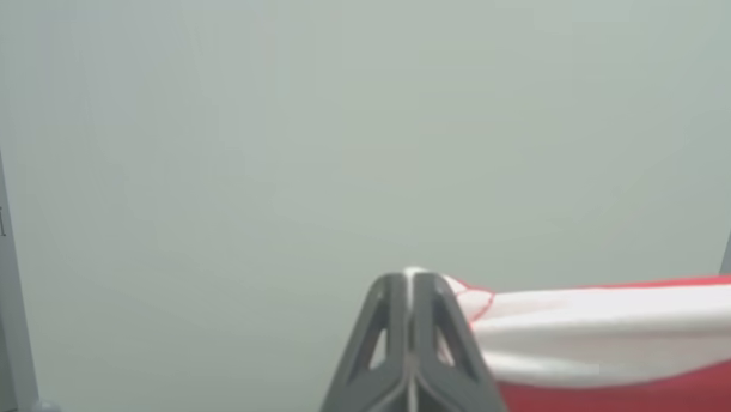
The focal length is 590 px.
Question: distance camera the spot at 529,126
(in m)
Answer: 0.700

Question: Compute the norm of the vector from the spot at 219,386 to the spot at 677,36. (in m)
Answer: 0.711

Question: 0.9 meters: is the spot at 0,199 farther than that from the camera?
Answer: no

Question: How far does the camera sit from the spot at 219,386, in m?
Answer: 0.750

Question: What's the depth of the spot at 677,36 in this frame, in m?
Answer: 0.691

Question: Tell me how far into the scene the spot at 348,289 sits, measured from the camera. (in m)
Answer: 0.732

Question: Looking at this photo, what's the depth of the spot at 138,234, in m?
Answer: 0.683

